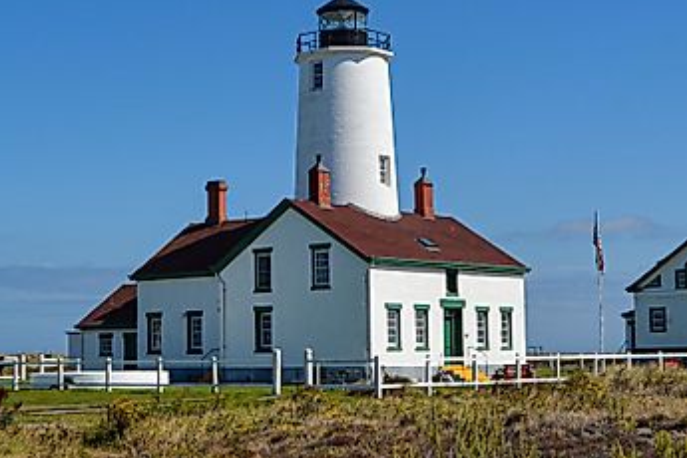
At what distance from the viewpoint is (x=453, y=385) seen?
121 feet

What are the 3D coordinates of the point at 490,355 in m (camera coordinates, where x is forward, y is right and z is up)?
(50.47, 4.71, -4.06)

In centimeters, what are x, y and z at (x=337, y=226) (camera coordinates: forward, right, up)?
(4629, -19, 9)

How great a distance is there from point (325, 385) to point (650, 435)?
22551 millimetres

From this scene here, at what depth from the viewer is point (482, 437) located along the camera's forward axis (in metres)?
22.4

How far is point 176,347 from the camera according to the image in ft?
165

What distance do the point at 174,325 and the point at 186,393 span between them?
36.4 ft

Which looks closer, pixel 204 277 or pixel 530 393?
pixel 530 393

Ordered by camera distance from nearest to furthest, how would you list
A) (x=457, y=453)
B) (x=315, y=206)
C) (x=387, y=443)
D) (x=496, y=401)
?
(x=457, y=453), (x=387, y=443), (x=496, y=401), (x=315, y=206)

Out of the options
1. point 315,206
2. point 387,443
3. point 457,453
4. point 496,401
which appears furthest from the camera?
point 315,206

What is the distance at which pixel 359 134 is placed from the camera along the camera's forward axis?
5086 cm

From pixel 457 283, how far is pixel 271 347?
626 cm

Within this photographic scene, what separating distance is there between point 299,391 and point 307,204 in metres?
12.2

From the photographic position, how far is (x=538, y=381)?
1476 inches

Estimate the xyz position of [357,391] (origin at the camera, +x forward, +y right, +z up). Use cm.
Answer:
(3703, 32, -384)

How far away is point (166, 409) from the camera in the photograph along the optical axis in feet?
104

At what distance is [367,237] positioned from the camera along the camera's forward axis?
46340 millimetres

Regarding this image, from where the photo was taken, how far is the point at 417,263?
4690 centimetres

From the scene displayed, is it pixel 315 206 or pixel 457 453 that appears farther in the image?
pixel 315 206

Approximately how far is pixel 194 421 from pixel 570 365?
1888 centimetres

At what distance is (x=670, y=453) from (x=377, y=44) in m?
34.3

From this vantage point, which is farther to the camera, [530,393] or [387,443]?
[530,393]

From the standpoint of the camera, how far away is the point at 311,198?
4943 cm
